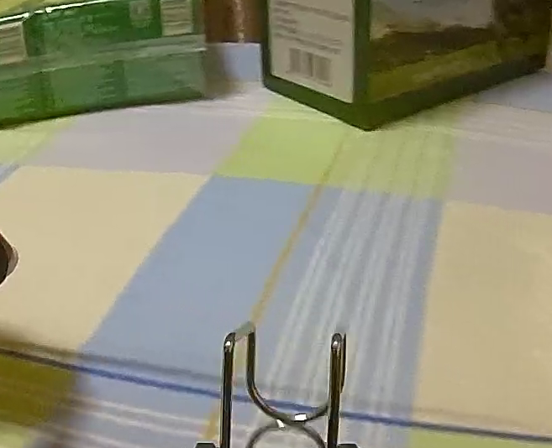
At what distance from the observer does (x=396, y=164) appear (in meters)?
0.408

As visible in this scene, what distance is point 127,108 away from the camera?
0.500 metres

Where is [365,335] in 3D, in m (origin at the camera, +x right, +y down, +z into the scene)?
(0.040, 0.049, 0.272)

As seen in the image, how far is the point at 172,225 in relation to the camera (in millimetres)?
353

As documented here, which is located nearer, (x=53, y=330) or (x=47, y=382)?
(x=47, y=382)

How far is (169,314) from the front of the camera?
28.8 cm

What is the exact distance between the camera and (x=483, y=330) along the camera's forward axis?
0.273 m

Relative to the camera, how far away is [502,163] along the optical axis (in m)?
0.409

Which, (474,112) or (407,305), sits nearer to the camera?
(407,305)

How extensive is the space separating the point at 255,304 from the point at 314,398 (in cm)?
6.4

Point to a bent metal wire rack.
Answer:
(282, 442)

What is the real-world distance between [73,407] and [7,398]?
32 millimetres

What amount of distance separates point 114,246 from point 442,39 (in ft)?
0.956

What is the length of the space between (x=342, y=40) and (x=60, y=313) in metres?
0.269

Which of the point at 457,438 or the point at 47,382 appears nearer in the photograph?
the point at 457,438

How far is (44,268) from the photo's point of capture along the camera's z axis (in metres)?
0.323

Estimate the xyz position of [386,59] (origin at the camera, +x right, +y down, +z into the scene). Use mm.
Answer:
(77, -117, 431)

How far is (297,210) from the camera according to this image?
36.1cm
